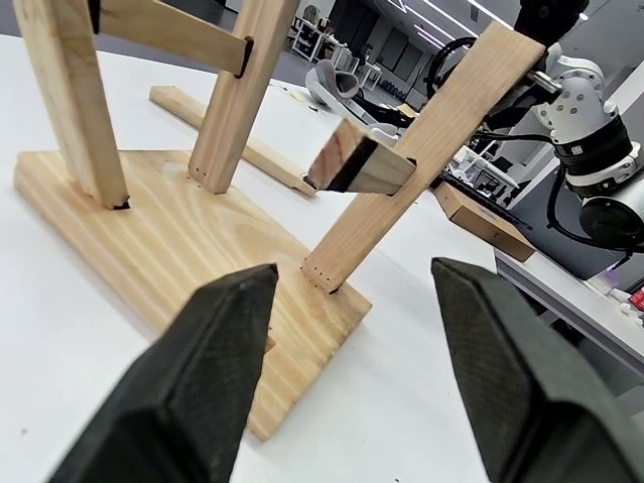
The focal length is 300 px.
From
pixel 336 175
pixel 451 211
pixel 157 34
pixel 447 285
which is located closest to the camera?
pixel 447 285

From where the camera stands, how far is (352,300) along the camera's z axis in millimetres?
263

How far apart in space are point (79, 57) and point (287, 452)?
0.221 metres

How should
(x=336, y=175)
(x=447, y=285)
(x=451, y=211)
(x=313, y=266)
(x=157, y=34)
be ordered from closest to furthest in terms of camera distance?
(x=447, y=285)
(x=336, y=175)
(x=157, y=34)
(x=313, y=266)
(x=451, y=211)

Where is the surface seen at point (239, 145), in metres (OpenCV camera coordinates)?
(-0.070, -0.082, 0.271)

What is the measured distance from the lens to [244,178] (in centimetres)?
37.9

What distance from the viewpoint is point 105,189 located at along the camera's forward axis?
0.654ft

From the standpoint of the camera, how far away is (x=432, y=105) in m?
0.212

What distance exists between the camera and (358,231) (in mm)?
237

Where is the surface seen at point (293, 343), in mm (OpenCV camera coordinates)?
(-18, 66, 196)

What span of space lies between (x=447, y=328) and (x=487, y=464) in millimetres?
33

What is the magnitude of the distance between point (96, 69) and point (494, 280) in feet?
0.669

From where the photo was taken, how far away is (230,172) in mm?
282

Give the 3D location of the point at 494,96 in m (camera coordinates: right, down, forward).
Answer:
(0.111, -0.093, 0.195)

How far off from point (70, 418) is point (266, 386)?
86 millimetres

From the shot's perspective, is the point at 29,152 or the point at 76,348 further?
the point at 29,152

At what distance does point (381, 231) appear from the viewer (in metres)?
0.230

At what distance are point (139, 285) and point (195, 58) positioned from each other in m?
0.149

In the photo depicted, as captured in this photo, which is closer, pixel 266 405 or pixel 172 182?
pixel 266 405

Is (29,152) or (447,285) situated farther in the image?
(29,152)

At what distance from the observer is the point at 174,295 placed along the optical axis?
182 mm

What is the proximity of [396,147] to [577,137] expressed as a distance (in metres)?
0.221

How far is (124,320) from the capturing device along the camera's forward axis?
0.180 m
